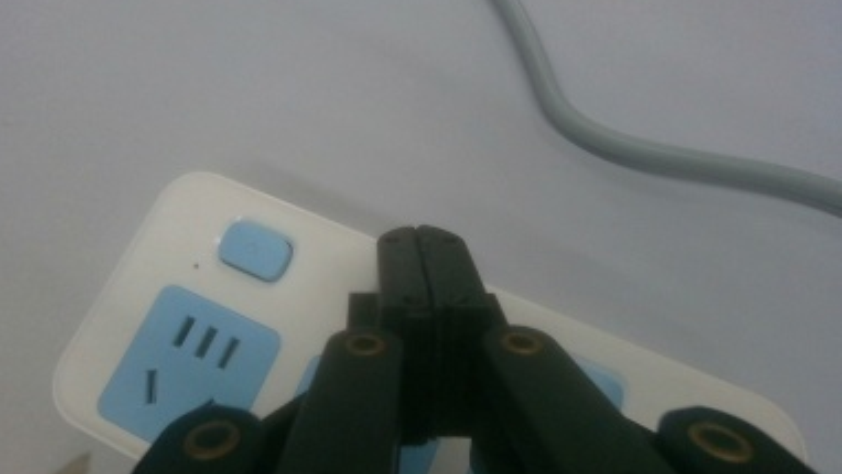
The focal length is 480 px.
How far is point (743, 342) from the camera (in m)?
0.140
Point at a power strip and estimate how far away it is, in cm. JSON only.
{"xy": [217, 314], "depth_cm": 11.7}
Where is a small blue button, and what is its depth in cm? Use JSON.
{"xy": [256, 250], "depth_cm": 12.1}
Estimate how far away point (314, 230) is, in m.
0.124
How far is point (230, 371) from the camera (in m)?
0.113
